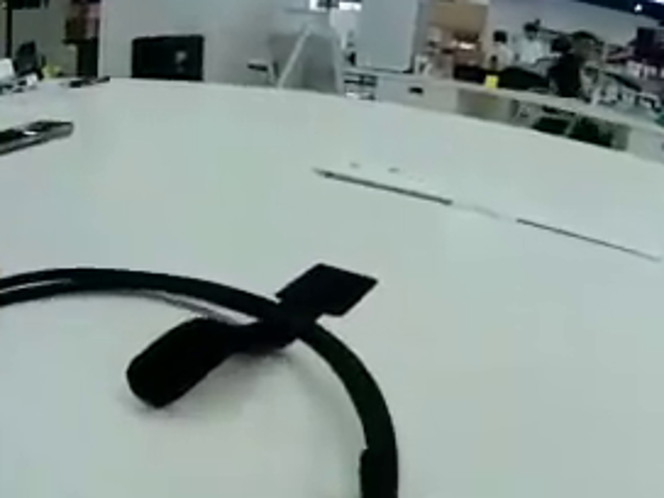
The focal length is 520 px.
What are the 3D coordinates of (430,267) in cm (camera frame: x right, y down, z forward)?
(5.5, 1.0, 28.2)

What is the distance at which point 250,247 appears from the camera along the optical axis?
0.943 ft

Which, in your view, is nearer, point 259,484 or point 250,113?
point 259,484

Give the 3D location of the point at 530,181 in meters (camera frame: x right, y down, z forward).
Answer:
(0.204, -0.071, 0.500)

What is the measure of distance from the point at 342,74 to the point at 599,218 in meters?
2.400

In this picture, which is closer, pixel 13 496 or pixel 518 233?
pixel 13 496

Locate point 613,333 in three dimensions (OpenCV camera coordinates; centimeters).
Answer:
(14.0, 4.1, 22.6)

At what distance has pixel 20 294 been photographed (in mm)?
211

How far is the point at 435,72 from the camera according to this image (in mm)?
2465

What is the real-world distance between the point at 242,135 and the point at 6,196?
0.300 meters

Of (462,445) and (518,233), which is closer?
(462,445)

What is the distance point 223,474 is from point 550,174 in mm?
522

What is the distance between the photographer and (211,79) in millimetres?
2778

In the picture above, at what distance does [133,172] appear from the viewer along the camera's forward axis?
42.1 cm

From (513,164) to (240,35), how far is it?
2.695 m

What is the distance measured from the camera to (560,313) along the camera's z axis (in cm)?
24.1

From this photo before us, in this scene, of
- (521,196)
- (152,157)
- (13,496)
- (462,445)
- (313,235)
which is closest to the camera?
(13,496)

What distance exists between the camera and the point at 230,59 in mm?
2860

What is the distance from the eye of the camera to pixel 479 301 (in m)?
0.247

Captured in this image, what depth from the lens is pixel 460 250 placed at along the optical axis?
1.015ft

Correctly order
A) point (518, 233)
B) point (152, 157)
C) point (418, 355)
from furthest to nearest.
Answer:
point (152, 157) → point (518, 233) → point (418, 355)

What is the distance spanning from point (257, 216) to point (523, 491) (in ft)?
0.814

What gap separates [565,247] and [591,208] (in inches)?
5.15
